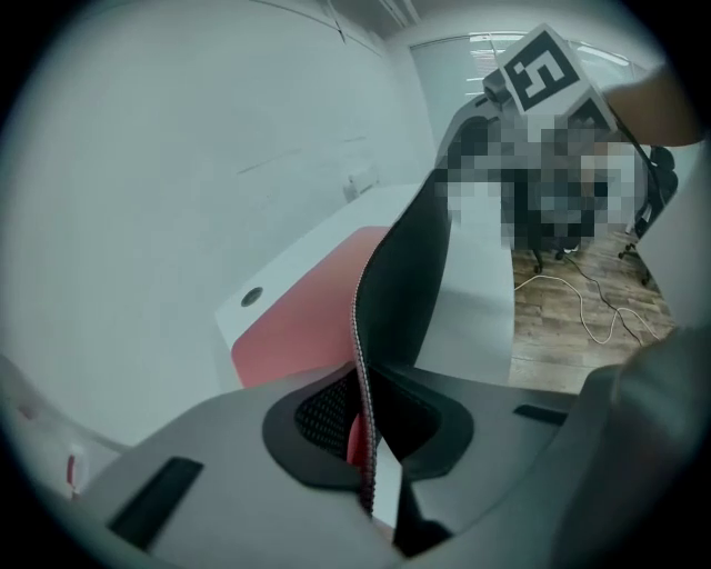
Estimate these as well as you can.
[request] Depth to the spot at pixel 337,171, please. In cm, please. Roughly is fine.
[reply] Approximately 82 cm.
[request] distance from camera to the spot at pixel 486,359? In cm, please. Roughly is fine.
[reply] Approximately 13 cm.
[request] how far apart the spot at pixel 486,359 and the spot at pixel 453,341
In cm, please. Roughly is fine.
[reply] Approximately 4 cm.
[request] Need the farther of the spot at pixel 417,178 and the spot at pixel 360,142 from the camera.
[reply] The spot at pixel 417,178.
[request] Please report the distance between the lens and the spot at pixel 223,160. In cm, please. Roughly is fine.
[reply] Approximately 40 cm.
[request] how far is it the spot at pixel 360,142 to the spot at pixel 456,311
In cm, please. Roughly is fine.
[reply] Approximately 122 cm.
